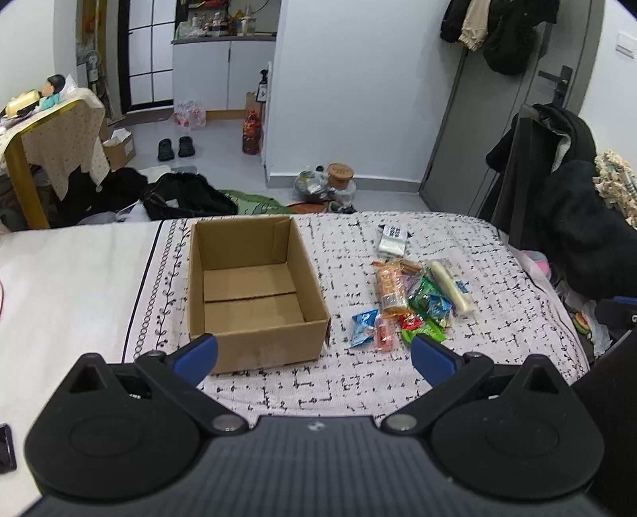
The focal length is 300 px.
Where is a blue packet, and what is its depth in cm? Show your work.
Position in the image: (363, 331)
Opposite edges: (361, 344), (365, 311)
Apparent size = √((365 - 361)² + (344 - 311)²) = 33 px
Physical size ≈ 4.8 cm
Depth = focal length × physical size / apparent size = 300 × 4.8 / 33 = 43.6 cm
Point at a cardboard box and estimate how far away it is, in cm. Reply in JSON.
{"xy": [255, 293], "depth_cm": 45.3}
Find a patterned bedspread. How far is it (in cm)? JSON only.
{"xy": [516, 323], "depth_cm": 43.3}
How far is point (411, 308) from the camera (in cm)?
46.7
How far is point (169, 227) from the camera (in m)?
0.54
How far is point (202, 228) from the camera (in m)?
0.42
